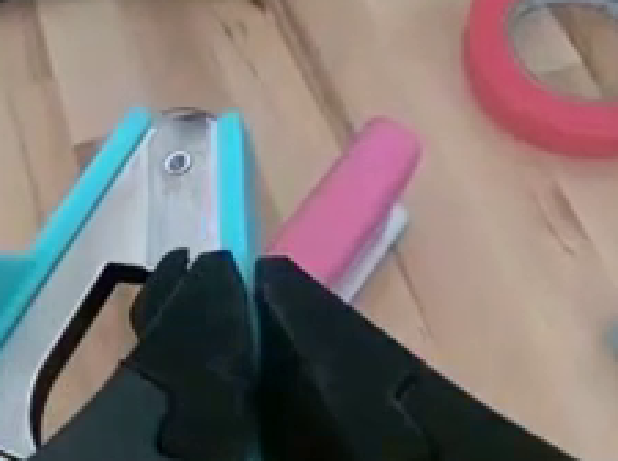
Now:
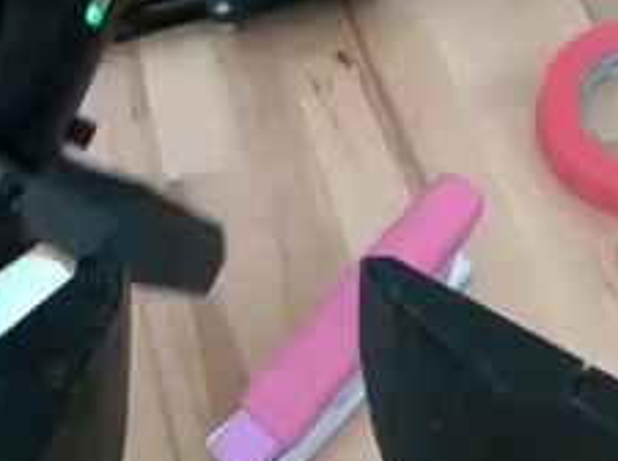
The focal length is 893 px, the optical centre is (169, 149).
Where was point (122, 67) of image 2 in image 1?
[17, 23]
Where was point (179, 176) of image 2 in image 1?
[87, 139]
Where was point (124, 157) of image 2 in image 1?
[27, 123]
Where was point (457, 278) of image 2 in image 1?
[393, 230]
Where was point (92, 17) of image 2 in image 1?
moved
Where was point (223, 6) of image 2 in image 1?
out of view
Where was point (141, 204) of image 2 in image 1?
moved
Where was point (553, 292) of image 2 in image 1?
[493, 237]
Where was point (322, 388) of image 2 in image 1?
hidden
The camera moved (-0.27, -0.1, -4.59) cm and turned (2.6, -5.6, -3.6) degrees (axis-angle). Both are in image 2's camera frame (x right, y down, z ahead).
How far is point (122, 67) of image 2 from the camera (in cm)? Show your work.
Same point in image 1: (17, 23)
Lens distortion: small
Without the rotation = (17, 23) rotated by (-2.6, 5.6, 3.6) degrees = (113, 59)
Shift in x = 113 - 122 = -9 px, too small to triangulate
Depth: about 60.0 cm
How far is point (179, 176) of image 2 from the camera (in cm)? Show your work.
Same point in image 1: (87, 139)
Lens distortion: small
Without the rotation = (87, 139) rotated by (-2.6, 5.6, 3.6) degrees = (174, 177)
Shift in x = 174 - 179 = -5 px, too small to triangulate
Depth: about 54.7 cm
